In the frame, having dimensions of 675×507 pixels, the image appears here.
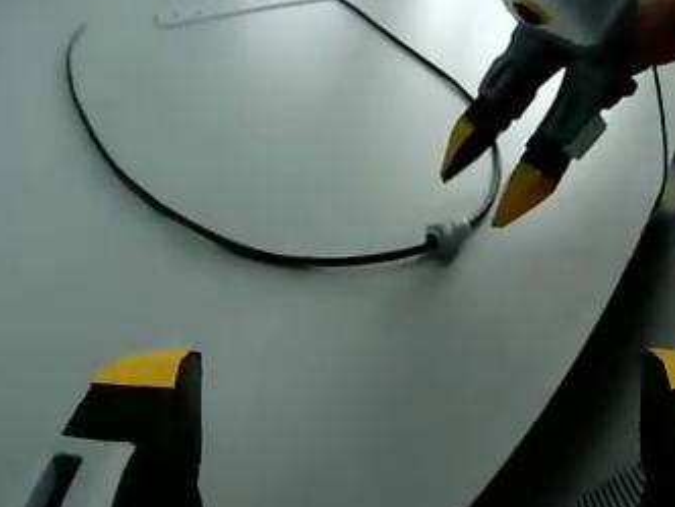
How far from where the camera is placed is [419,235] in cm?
30.7

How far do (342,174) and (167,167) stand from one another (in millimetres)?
142

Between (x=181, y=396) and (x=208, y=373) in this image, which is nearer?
(x=181, y=396)

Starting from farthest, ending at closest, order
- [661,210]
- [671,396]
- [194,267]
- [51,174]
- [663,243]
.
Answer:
[661,210]
[663,243]
[51,174]
[194,267]
[671,396]

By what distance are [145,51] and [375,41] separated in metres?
0.302

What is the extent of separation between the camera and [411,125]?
398 millimetres

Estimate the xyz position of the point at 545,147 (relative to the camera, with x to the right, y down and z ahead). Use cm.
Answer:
(13.1, -6.4, 24.1)

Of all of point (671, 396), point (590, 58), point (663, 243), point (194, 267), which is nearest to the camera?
point (671, 396)

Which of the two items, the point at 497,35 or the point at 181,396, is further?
the point at 497,35

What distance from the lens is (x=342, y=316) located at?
258 mm

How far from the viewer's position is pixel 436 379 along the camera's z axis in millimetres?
236

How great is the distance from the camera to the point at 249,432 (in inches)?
8.11

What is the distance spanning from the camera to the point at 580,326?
263 mm

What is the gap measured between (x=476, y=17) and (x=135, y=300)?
2.406ft

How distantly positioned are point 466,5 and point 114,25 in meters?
0.647

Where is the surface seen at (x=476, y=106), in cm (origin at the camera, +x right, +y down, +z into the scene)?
(9.8, -10.3, 27.9)

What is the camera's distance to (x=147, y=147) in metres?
0.329

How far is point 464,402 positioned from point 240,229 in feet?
0.590

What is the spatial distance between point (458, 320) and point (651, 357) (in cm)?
17.3

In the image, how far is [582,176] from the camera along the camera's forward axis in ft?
1.246

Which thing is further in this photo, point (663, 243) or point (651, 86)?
point (651, 86)

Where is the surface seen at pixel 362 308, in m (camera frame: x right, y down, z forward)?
(0.015, 0.034, 0.262)

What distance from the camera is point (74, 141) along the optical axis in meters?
0.321
